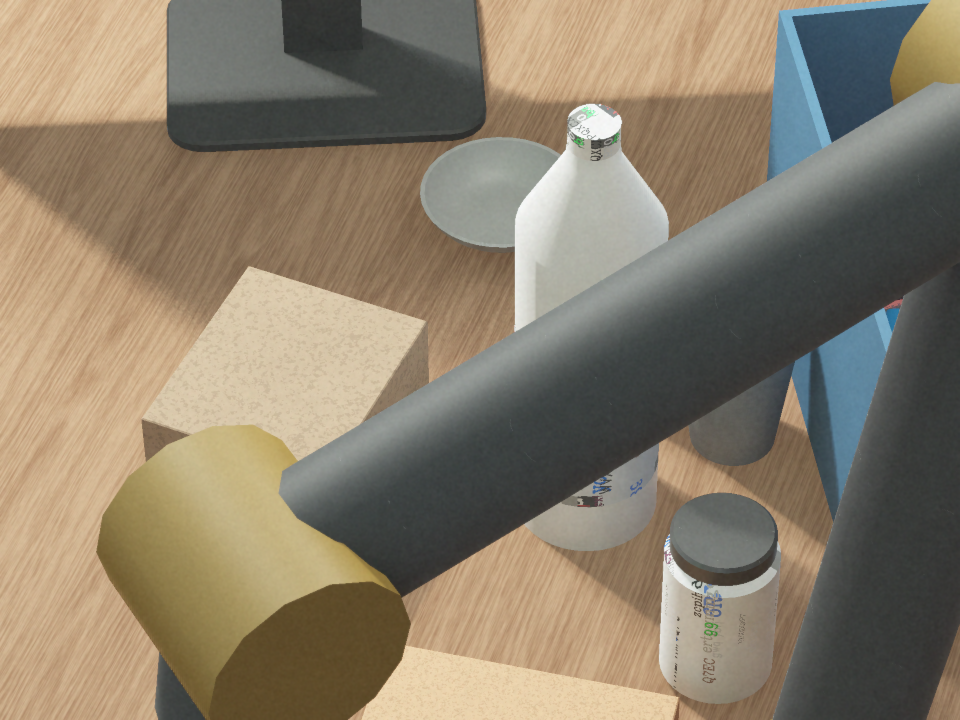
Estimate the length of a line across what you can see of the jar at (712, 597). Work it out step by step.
True size ≈ 6.6 cm
Opposite edges: (662, 595), (776, 601)
Size in pixels = √((776 − 662)² + (601 − 595)²) = 114 px
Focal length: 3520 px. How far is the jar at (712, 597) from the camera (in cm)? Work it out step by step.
Distance from the camera = focal length × true size / size in pixels = 3520 × 6.6 / 114 = 203.8 cm
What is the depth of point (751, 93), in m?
2.45
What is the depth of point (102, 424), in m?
2.23
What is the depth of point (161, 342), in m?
2.28
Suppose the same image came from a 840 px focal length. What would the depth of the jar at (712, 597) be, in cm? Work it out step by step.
Distance from the camera = focal length × true size / size in pixels = 840 × 6.6 / 114 = 48.6 cm
